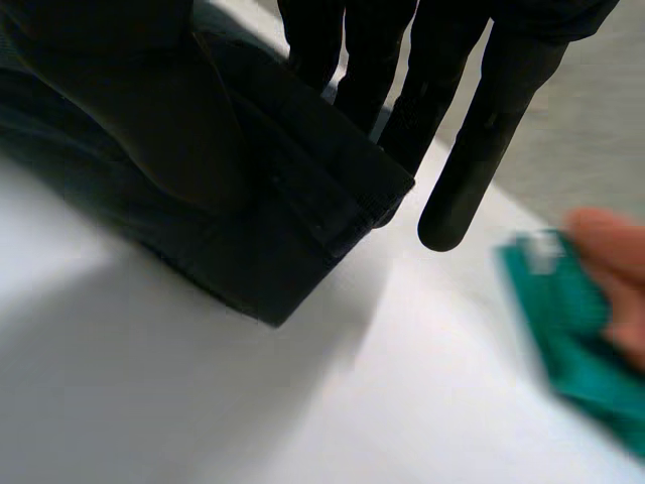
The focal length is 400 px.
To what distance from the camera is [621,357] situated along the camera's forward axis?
0.729 feet

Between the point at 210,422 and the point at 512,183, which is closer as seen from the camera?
the point at 210,422

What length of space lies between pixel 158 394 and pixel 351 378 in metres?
0.075

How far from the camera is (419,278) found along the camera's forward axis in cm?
24.8

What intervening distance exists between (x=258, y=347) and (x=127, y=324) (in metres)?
0.045

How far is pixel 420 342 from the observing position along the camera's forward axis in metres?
0.201

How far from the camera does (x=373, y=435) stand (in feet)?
0.477

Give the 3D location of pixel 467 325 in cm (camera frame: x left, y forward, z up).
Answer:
(-9.0, 24.0, -5.2)

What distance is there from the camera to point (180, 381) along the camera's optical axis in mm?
121

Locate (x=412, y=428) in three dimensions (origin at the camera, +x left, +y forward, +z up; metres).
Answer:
(-0.037, 0.158, -0.076)

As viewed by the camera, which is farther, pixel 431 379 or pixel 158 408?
pixel 431 379

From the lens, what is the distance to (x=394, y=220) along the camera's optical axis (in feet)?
0.957

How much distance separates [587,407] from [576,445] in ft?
0.109

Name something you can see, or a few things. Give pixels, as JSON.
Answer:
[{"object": "hem", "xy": [333, 202]}]

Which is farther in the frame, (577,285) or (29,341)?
(577,285)

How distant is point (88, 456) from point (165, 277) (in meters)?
0.063

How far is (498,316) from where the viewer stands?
27.1cm

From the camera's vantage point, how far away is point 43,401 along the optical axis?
9.9cm
